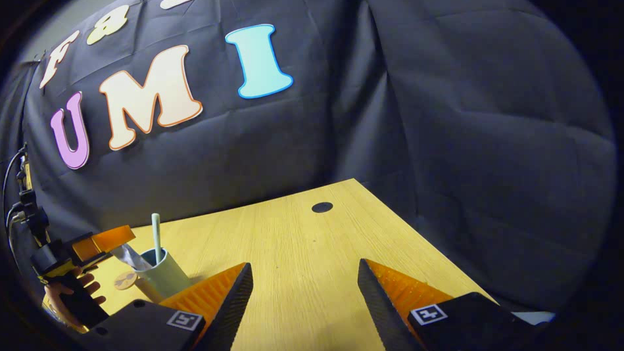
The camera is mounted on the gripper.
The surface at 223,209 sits 25 in from the camera.
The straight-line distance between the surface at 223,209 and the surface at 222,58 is 22 in.
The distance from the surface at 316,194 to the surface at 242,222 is 9 in.
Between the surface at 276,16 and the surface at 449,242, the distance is 41 in.
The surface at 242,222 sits 20 in from the camera.
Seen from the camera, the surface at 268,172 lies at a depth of 25 in.
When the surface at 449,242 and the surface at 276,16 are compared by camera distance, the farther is the surface at 449,242.
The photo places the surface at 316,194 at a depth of 24 in.
